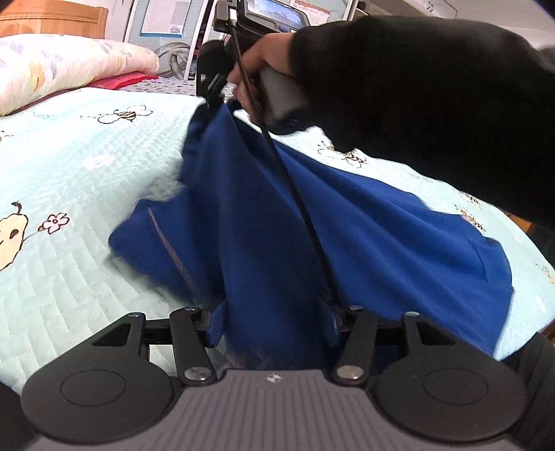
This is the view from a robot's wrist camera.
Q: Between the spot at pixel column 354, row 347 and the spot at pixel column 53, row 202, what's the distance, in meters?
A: My estimate is 0.312 meters.
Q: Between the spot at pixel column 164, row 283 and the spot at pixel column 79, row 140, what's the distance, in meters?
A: My estimate is 0.374 meters.
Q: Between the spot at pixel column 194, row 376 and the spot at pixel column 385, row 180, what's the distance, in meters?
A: My estimate is 0.586 meters.
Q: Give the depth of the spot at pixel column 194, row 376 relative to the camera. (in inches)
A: Roughly 2.4 inches from the viewpoint.
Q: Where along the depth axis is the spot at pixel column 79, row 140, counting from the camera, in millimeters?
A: Depth: 341 millimeters.
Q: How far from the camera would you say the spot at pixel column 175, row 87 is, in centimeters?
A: It's about 104.1 centimeters away.
